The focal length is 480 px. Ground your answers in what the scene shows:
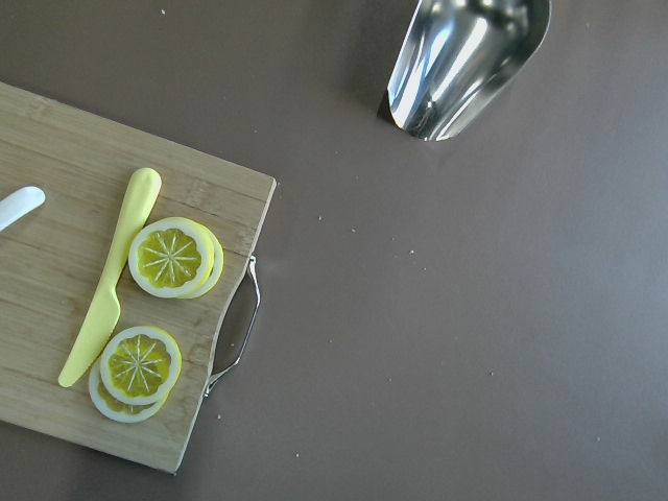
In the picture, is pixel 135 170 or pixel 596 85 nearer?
pixel 135 170

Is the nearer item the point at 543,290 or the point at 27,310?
the point at 27,310

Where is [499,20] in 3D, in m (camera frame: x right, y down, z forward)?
(0.128, -0.179, 0.377)

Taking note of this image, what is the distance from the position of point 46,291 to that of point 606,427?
46.0cm

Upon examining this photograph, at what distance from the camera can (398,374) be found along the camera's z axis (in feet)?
1.29

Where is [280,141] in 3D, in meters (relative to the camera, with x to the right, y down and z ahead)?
(-0.044, -0.086, 0.388)

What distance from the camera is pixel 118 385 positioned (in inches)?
13.78

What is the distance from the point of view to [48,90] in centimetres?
37.3

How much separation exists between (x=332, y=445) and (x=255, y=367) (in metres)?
0.09

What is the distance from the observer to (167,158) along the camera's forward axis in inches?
14.30

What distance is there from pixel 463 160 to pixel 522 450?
0.805 ft

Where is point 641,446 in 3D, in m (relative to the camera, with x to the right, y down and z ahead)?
(0.260, 0.168, 0.408)

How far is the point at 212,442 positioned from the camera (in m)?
0.38

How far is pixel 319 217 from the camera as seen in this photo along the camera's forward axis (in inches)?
15.32

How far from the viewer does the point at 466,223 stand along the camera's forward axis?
0.40 metres

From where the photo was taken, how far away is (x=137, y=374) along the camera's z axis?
13.84 inches

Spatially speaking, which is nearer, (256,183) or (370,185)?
(256,183)

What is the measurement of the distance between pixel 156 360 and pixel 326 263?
147mm

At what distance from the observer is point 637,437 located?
407mm

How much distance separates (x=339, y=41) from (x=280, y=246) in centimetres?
17.4

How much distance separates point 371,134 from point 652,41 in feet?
0.85
